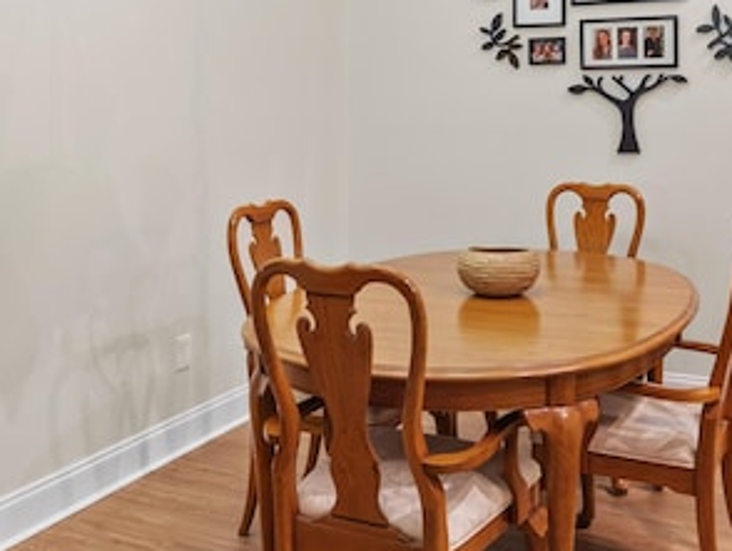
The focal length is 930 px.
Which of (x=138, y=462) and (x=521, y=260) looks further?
(x=138, y=462)

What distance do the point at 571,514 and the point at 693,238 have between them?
7.08 feet

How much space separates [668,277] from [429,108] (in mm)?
1823

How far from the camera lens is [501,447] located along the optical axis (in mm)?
2130

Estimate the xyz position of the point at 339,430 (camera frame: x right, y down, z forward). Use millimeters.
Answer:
(-47, 294, 1874)

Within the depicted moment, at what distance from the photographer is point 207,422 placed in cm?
378

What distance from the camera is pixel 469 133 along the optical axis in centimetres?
423

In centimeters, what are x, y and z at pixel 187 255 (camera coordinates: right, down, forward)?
(-67, -9, 360)

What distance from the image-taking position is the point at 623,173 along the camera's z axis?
12.8ft

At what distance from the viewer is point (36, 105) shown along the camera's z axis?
9.39 ft

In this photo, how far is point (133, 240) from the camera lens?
333 cm

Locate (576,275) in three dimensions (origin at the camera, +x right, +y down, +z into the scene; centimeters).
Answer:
(65, 0, 286)

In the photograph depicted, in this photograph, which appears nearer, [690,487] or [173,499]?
[690,487]

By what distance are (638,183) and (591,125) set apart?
1.07 feet

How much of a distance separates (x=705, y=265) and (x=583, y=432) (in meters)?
2.09

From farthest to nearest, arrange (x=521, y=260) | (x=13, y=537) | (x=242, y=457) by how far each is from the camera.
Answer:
(x=242, y=457)
(x=13, y=537)
(x=521, y=260)

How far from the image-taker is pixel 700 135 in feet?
12.3

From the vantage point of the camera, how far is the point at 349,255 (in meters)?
4.65

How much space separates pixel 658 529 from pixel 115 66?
2296mm

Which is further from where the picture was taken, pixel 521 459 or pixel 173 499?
pixel 173 499

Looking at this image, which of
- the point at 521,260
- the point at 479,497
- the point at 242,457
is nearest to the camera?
the point at 479,497

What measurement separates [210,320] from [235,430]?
1.55 feet

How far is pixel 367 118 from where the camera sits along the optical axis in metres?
4.48
